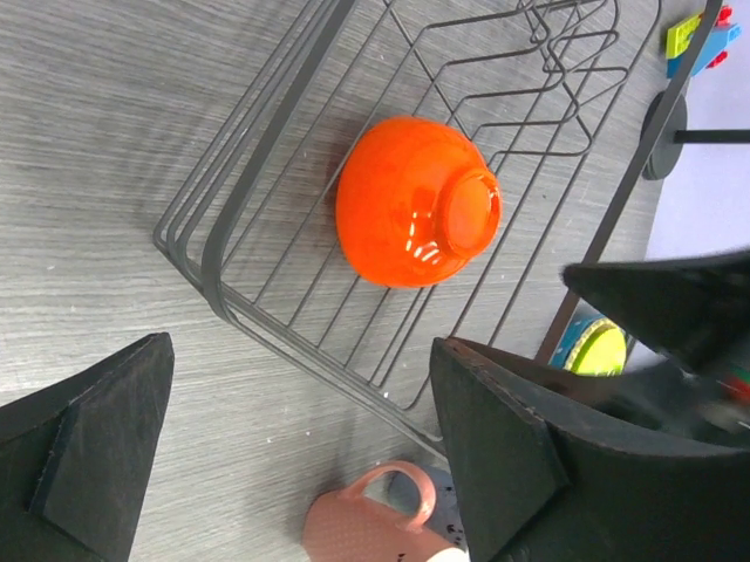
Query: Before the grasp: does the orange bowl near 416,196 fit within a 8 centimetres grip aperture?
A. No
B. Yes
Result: A. No
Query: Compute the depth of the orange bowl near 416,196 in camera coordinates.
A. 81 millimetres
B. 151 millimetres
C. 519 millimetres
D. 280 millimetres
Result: D. 280 millimetres
